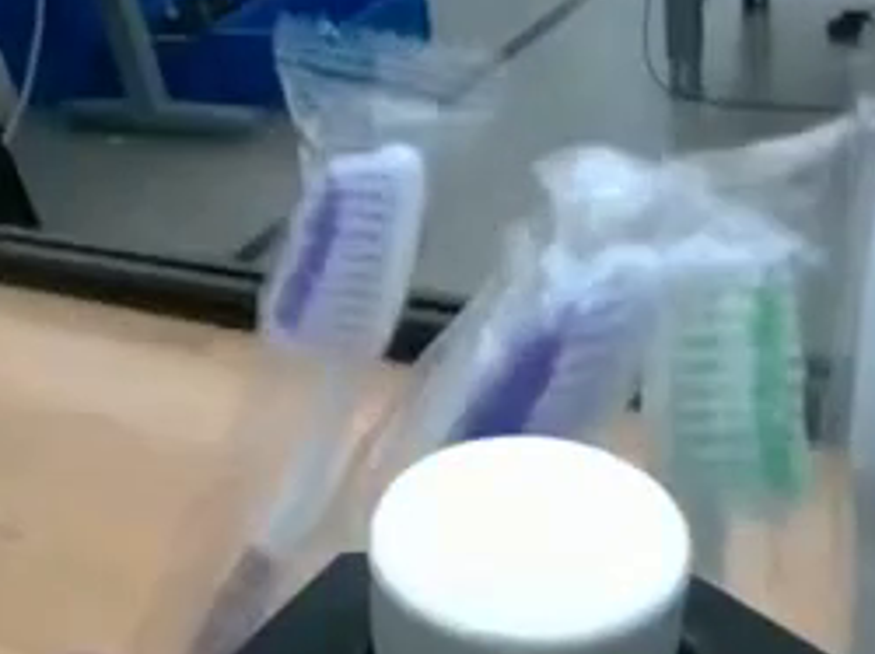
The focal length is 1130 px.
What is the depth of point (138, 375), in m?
0.43
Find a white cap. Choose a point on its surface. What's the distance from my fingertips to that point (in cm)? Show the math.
Where the fingertips would meet: at (496, 596), depth ~ 10.9 cm
White cap: at (533, 550), depth ~ 8.2 cm
Ahead = object depth - fingertip depth = 8.2 - 10.9 = -2.7 cm
Right of the fingertips ~ 0.0 cm
Down from the fingertips ~ -0.8 cm
Distance = sqrt(ahead**2 + right**2 + down**2) = sqrt((-2.7)**2 + 0.0**2 + (-0.8)**2) = 2.8 cm
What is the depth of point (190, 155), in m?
2.89
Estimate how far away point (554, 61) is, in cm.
294.2
